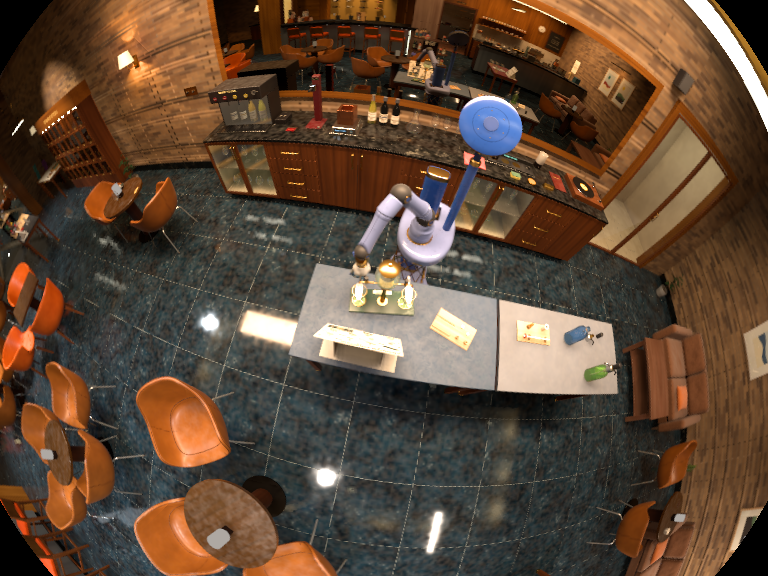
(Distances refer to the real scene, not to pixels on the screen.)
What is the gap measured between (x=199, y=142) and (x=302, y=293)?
2.750 m

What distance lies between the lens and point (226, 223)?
2653mm

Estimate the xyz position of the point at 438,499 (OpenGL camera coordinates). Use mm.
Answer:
(451, -1752, -1669)

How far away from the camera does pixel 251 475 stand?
1.607 m

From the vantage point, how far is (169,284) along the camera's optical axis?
2250mm

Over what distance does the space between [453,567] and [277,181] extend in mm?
4168

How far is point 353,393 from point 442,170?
1760mm

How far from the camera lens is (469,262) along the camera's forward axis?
2.703 meters

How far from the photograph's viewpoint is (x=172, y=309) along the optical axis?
213.8 centimetres

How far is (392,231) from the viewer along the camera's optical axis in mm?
2780

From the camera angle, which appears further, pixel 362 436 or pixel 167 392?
pixel 362 436

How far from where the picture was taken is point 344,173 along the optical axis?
7.586 feet

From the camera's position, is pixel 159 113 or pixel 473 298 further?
pixel 159 113

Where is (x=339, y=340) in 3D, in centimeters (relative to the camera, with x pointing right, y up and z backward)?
(-20.5, -24.2, -119.1)

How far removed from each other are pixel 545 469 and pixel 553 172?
119.18 inches

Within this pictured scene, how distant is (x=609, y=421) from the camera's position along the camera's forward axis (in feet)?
6.538

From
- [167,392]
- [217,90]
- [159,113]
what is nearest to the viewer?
[167,392]

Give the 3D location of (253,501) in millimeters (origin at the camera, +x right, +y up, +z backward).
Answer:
(-732, -1197, -1012)

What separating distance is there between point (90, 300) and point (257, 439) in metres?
3.144

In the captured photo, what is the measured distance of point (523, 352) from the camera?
1496 millimetres

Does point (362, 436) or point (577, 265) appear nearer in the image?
point (362, 436)

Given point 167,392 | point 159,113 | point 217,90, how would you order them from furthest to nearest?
point 159,113
point 217,90
point 167,392

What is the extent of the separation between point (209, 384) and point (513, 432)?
277.2 centimetres
